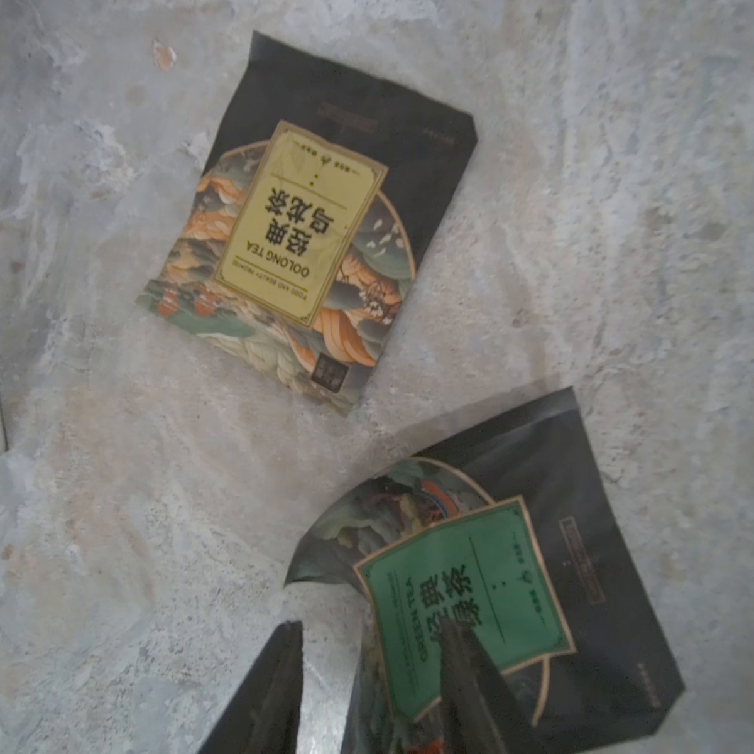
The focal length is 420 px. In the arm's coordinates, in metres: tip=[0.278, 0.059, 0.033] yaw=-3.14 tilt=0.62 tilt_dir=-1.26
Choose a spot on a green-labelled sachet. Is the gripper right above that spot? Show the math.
Green-labelled sachet: pixel (477, 588)
Going straight down, the gripper lands at: (383, 621)
Error right in the image ≈ 0.024 m
Error up in the image ≈ 0.007 m
Image right, in the arm's axes = (cos(yaw), sin(yaw)) = (cos(-3.14), sin(-3.14)) = (-1.000, -0.002)
Image up, in the arm's axes = (-sin(yaw), cos(yaw)) = (0.002, -1.000)
Move = error right × image right + error up × image up = 0.024 × (-1.000, -0.002) + 0.007 × (0.002, -1.000) = (-0.024, -0.007) m
New position = tip + move = (0.278, 0.059) + (-0.024, -0.007) = (0.254, 0.052) m
Distance to move = √((-0.024)² + (-0.007)²) = 0.025 m
Lined up (within 0.02 m)? 0.025 ≥ 0.02, so no
